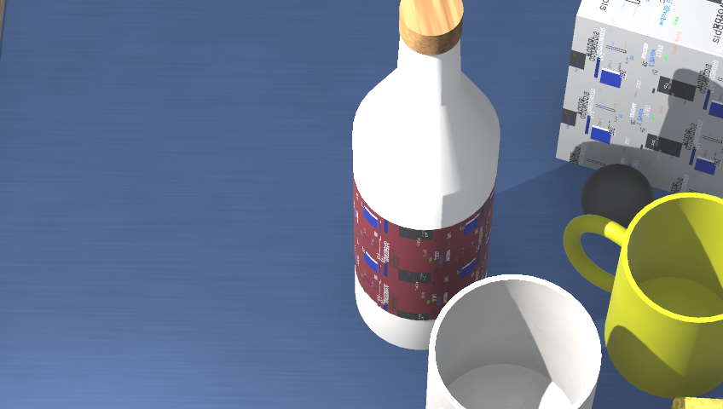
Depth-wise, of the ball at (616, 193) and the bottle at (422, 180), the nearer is the bottle.
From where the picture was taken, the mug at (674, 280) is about 1.3 metres away.
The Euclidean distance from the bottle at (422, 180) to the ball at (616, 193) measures 0.2 metres.
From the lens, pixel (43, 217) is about 1.3 metres away.
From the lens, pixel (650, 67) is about 1.2 metres away.
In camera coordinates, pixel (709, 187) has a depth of 1.3 metres.
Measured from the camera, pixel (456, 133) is 1.1 metres away.
